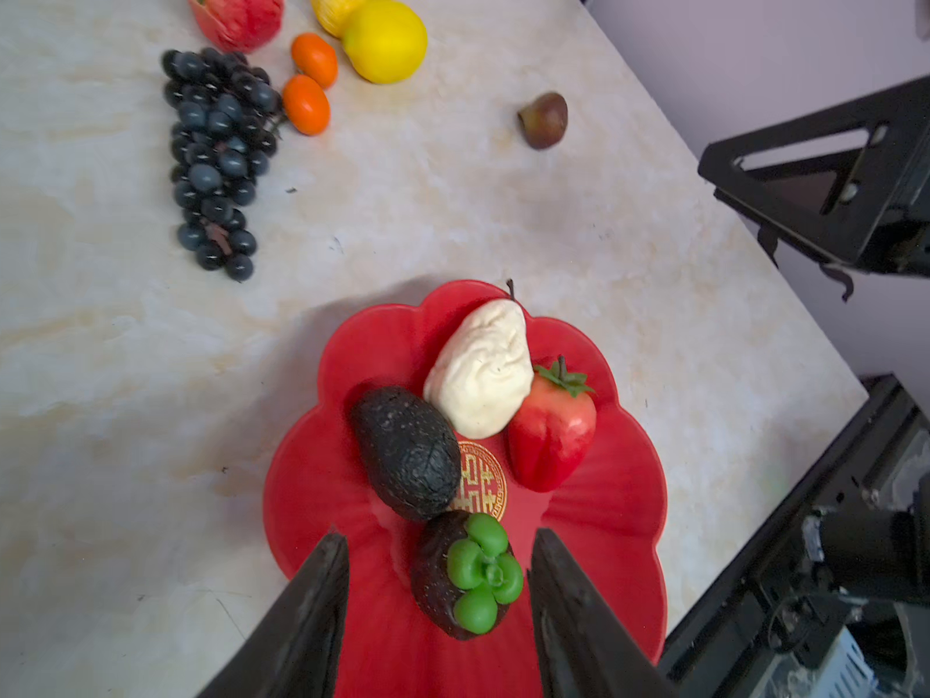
If the image is read out row by row starting from the top, is the strawberry at pixel (553, 435) reached after the green calyx at pixel (465, 581)? no
If a vertical crop line were drawn between the dark avocado at pixel (407, 453) and the strawberry at pixel (553, 435), which side, left or right, should you keep to retain the dark avocado at pixel (407, 453)? left
